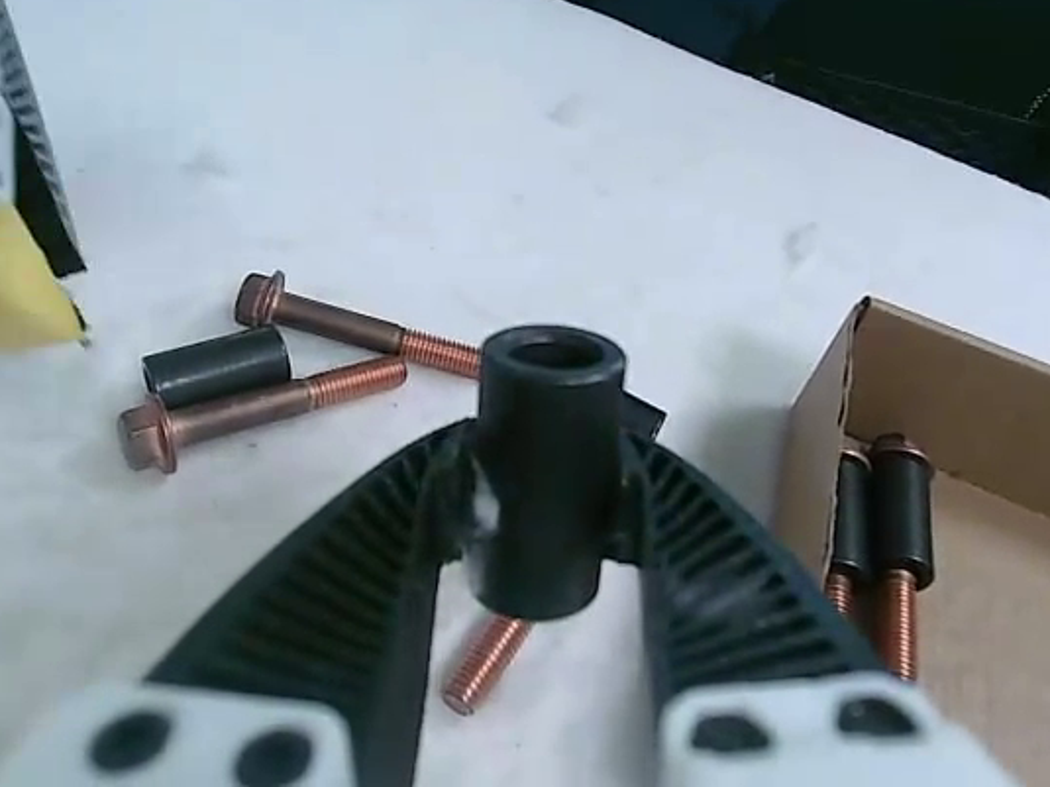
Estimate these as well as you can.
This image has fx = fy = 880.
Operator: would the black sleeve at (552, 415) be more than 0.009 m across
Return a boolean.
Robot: True
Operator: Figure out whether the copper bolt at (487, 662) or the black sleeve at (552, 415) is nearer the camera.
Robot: When the black sleeve at (552, 415) and the copper bolt at (487, 662) are compared by distance to the camera, the closer is the black sleeve.
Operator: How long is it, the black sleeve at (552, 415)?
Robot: The longest visible dimension of the black sleeve at (552, 415) is 4.3 cm.
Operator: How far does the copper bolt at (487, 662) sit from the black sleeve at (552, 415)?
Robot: The copper bolt at (487, 662) lies at a distance from the black sleeve at (552, 415) of about 10.8 cm.
